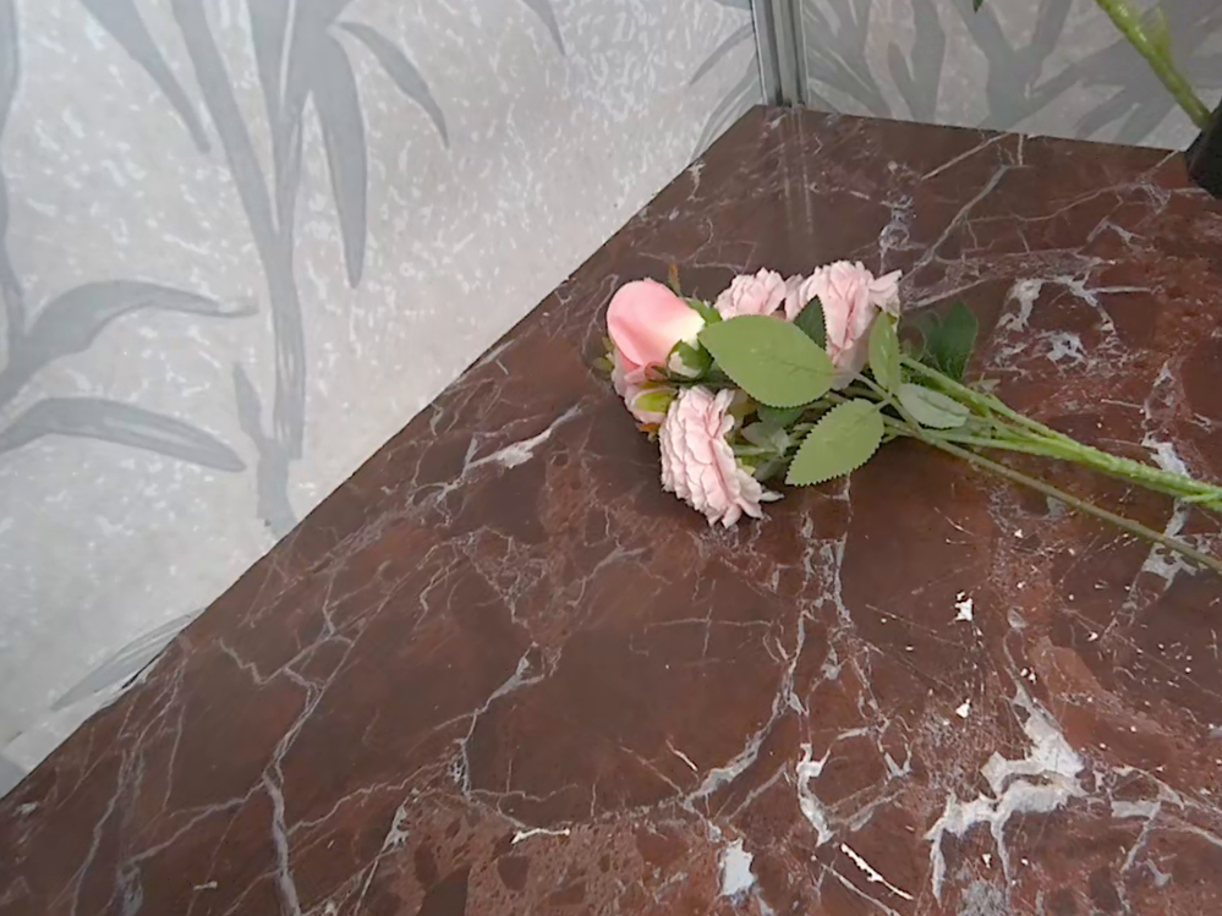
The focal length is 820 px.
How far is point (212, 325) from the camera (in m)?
0.499
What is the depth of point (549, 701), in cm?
41.7
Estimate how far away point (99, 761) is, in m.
0.461
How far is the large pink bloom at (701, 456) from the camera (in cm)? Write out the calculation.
Real size: about 7.2 cm
Endpoints: (679, 394), (727, 526)
Size in the image = sqrt((727 - 679)^2 + (526 - 394)^2) = 140 px
Distance from the camera = focal length * real size / size in the image = 820 * 7.2 / 140 = 42.2 cm
